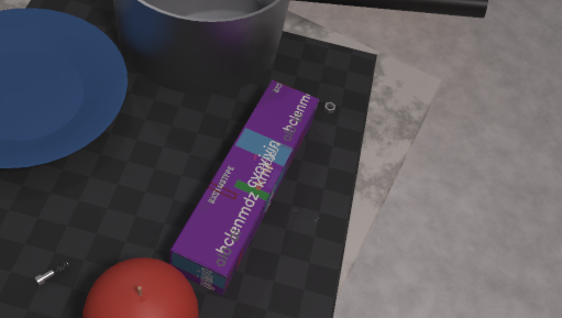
shallower of point <154, 63> and point <79, 308>: point <79, 308>
viewer distance to the plate at <17, 88> (inches): 22.1
point <527, 23> z distance from camera (inches): 76.2
point <245, 44> compared to point <506, 119>, nearer: point <245, 44>
the box at <243, 188> distance to camera (inches): 19.7
distance from camera to point <268, 91> (inches): 22.2
point <22, 121> depth estimate (inches): 21.4
